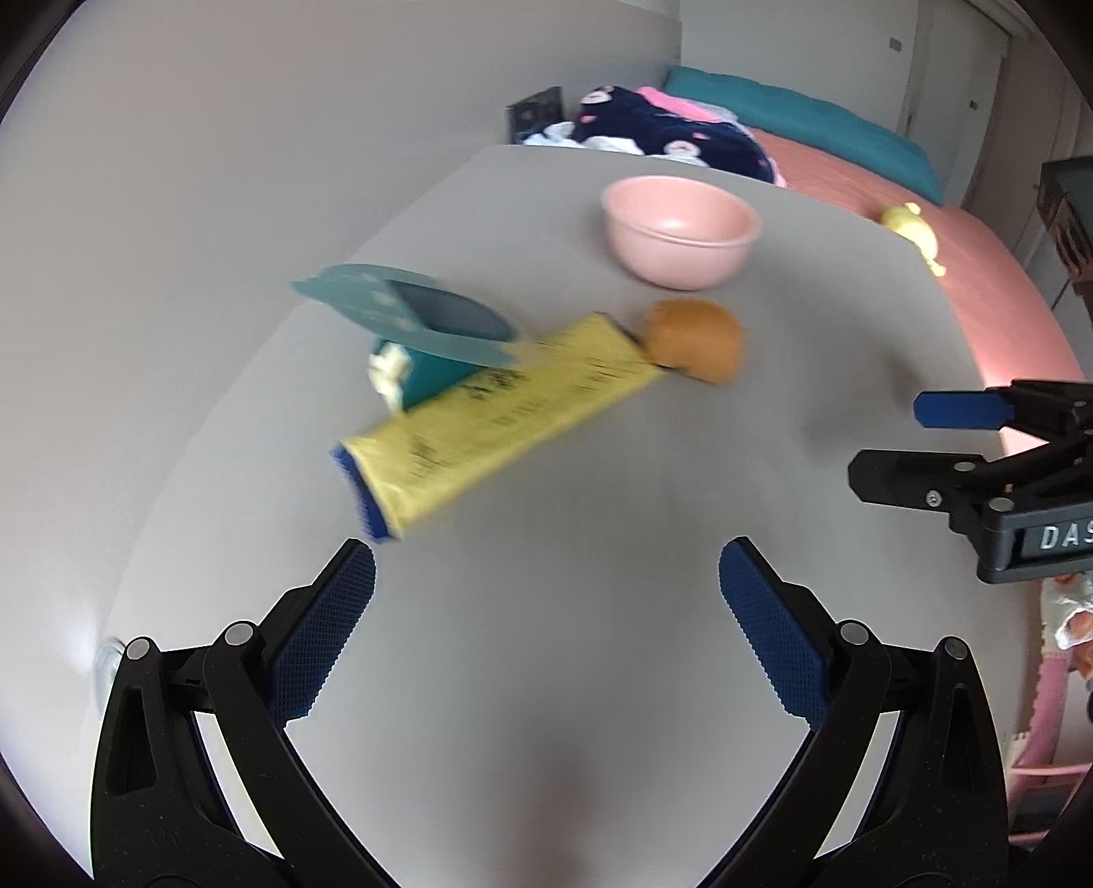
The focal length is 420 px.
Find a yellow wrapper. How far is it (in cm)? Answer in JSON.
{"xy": [423, 458], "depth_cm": 15.6}
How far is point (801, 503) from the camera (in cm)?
15.5
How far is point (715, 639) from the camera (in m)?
0.129
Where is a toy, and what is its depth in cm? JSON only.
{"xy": [696, 337], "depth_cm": 16.8}
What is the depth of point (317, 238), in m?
0.241
